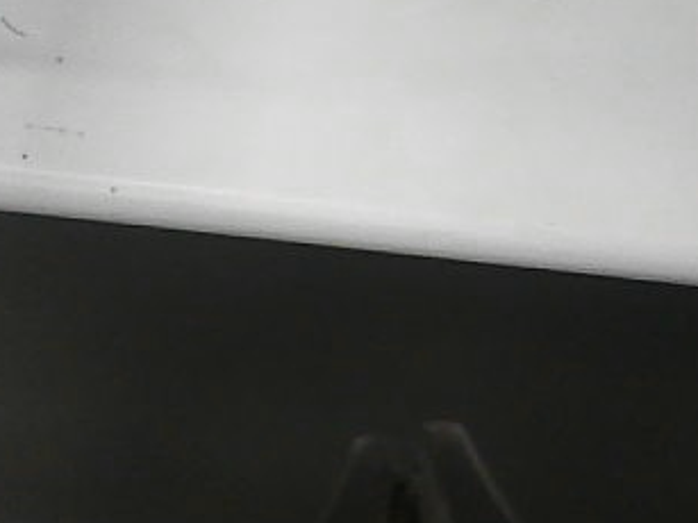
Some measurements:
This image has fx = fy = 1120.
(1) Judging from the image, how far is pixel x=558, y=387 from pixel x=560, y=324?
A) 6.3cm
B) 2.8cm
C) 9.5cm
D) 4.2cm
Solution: A
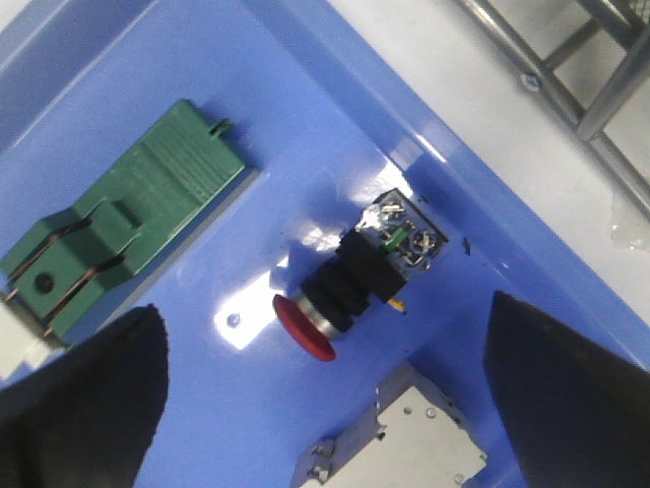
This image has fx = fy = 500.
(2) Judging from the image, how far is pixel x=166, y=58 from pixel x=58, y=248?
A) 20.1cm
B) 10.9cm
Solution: B
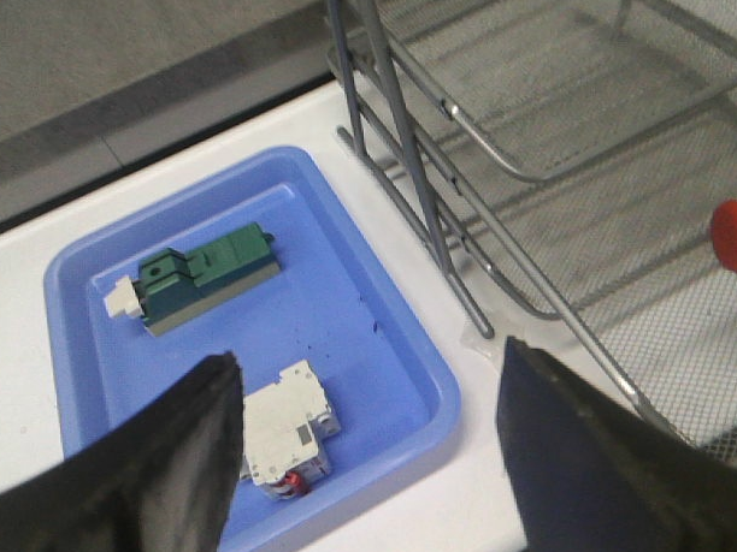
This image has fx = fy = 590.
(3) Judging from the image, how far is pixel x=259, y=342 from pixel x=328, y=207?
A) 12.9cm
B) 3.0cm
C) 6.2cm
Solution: A
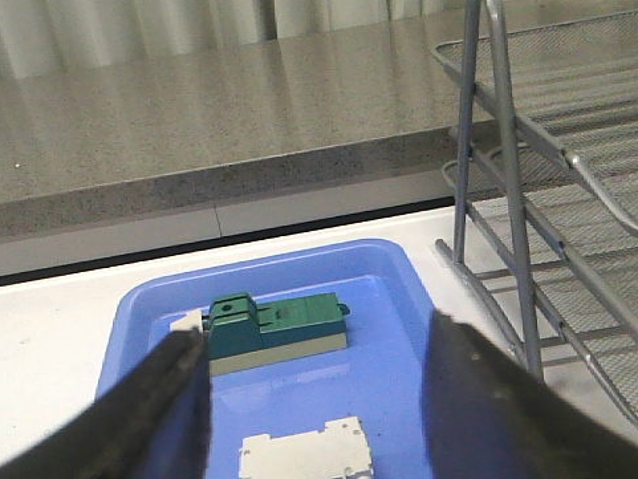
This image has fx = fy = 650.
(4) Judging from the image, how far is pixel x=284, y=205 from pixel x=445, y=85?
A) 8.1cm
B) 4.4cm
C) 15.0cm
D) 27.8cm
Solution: D
